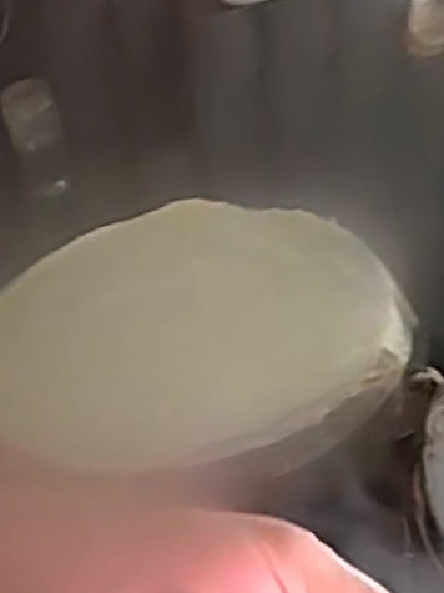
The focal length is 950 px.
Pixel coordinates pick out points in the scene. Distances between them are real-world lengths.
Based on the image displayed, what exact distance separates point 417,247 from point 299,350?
0.93 meters

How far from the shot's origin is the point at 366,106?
147.6 cm

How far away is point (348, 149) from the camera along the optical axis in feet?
5.15

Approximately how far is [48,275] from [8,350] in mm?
120

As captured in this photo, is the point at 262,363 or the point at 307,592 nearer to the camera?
the point at 307,592

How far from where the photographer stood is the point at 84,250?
0.94 meters

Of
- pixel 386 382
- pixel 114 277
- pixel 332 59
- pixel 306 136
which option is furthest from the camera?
pixel 306 136

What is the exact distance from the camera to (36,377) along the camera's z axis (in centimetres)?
80.3

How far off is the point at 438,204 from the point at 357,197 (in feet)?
0.45

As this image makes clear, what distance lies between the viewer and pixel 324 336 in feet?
2.58

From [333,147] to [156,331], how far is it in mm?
837

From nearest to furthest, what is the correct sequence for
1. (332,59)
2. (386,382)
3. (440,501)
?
1. (440,501)
2. (386,382)
3. (332,59)

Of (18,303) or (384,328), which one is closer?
(384,328)

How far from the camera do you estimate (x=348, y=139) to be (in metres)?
1.55

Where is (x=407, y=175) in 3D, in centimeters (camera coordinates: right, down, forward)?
(30.3, -19.7, 157.8)

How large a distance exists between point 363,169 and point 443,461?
3.277ft

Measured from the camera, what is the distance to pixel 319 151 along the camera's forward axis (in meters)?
1.58

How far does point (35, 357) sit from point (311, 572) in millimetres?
565

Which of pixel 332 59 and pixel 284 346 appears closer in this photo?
pixel 284 346

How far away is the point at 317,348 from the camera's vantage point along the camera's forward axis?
0.78m

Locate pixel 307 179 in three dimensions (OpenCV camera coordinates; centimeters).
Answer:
(14.5, -20.0, 164.0)

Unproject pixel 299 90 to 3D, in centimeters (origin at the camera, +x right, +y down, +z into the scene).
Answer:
(11.8, -31.1, 146.1)

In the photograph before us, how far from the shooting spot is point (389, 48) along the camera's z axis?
1358 millimetres
